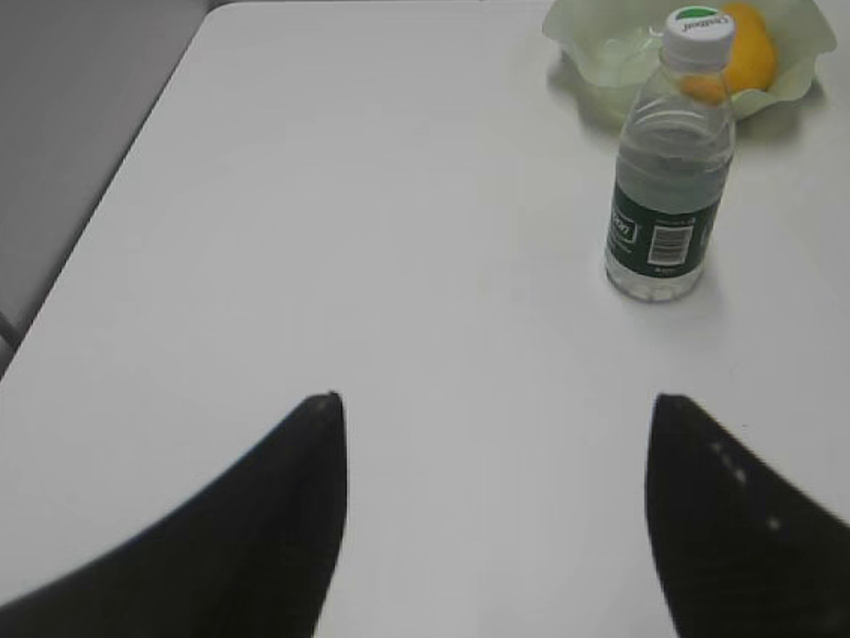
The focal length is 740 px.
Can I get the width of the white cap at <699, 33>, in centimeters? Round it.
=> Approximately 3 cm.
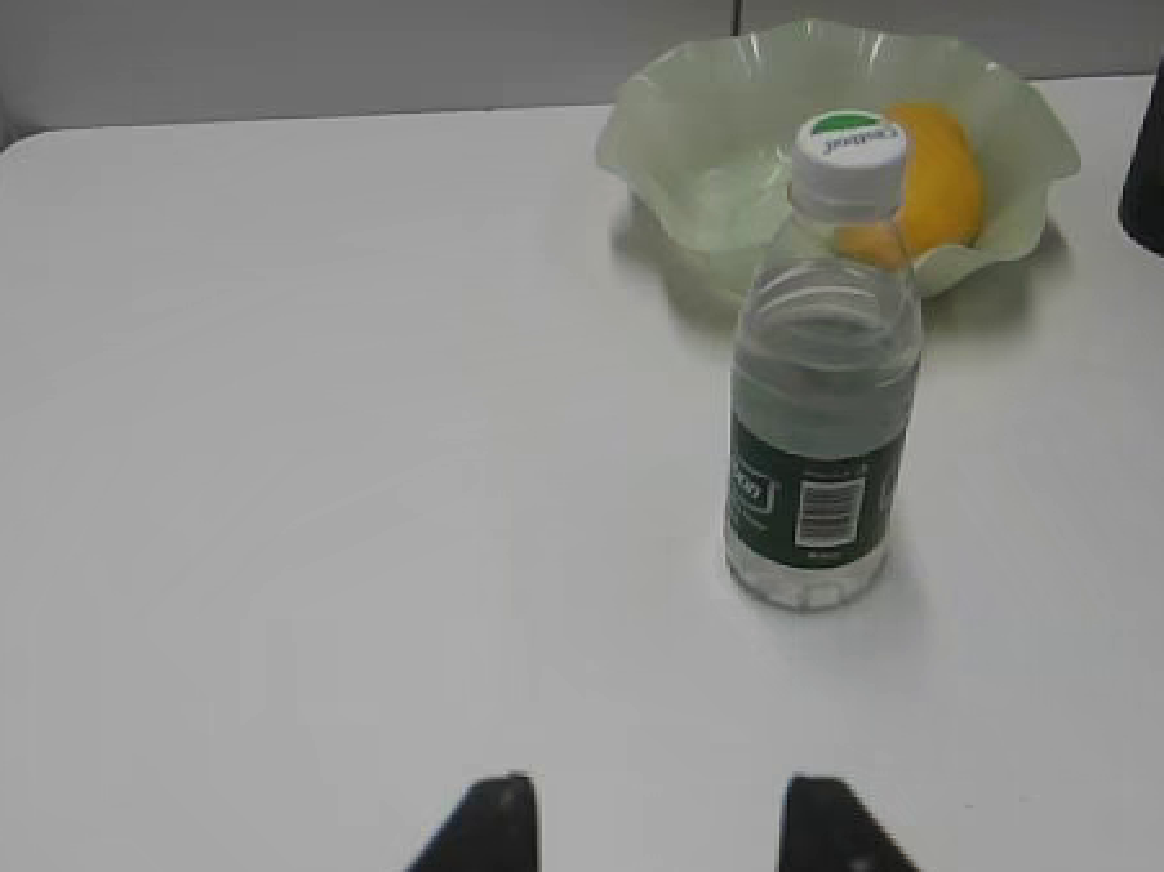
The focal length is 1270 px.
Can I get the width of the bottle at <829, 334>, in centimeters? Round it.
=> Approximately 5 cm.
